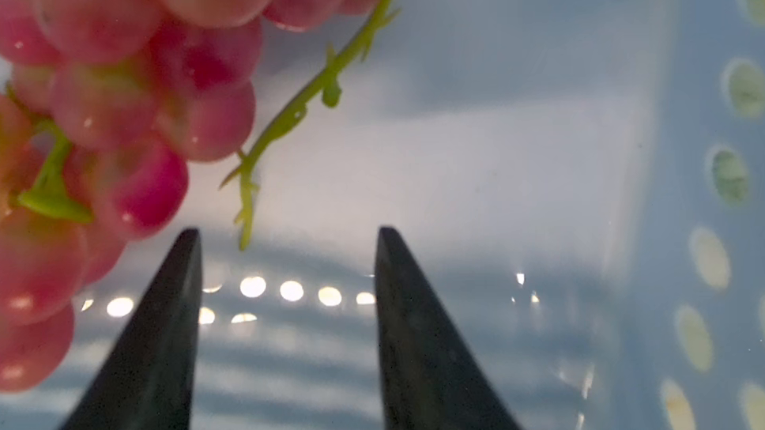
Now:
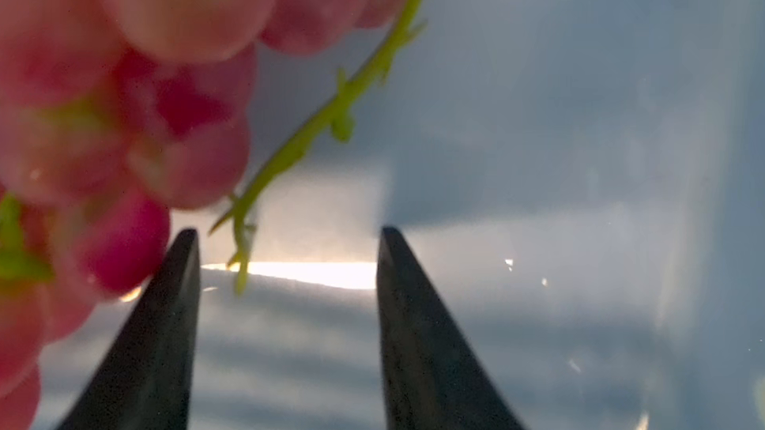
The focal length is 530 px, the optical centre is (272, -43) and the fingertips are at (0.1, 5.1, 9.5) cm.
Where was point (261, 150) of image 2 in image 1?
[264, 112]
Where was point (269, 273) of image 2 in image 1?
[270, 227]
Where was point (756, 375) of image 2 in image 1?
[676, 303]
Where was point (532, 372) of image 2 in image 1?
[497, 319]
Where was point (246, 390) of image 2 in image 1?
[250, 338]
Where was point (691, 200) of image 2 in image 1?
[626, 158]
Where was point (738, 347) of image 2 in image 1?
[664, 285]
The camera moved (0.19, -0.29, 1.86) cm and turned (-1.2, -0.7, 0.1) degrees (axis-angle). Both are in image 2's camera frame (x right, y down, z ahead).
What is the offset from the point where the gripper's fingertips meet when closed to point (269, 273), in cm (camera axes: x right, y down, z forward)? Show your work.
Same point in image 1: (270, 227)
Lens distortion: small
Corrected for the turn = (270, 227) rotated by (1.2, 0.7, -0.1) degrees = (277, 213)
Disparity in y = 213 - 273 = -60 px
Pixels from centre = 213 - (-43) = 256 px
Depth = (focal length * move down - pixels from centre * move ahead) / disparity = (530 * (-0.29) - 256 * 1.86) / (-60) = (-153.7 - 476.16) / (-60) = -629.86 / (-60) = 10.5 cm
Right of the camera ≈ -0.1 cm
Down from the camera ≈ 5.9 cm
Offset = (right, down, depth) - fingertips = (-0.1, 5.9, 10.5) - (0.1, 5.1, 9.5) = (-0.2, 0.8, 1.0) cm
Between the fingers? maybe
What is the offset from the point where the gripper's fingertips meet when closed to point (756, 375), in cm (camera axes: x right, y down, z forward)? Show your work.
Same point in image 1: (676, 303)
Lens distortion: small
Corrected for the turn = (676, 303) rotated by (1.2, 0.7, -0.1) degrees = (681, 290)
Disparity in y = 290 - 375 = -85 px
Pixels from centre = 290 - (-43) = 333 px
Depth = (focal length * move down - pixels from centre * move ahead) / disparity = (530 * (-0.29) - 333 * 1.86) / (-85) = (-153.7 - 619.38) / (-85) = -773.08 / (-85) = 9.1 cm
Right of the camera ≈ 8.3 cm
Down from the camera ≈ 6.7 cm
Offset = (right, down, depth) - fingertips = (8.3, 6.7, 9.1) - (0.1, 5.1, 9.5) = (8.2, 1.6, -0.4) cm
Between the fingers? no
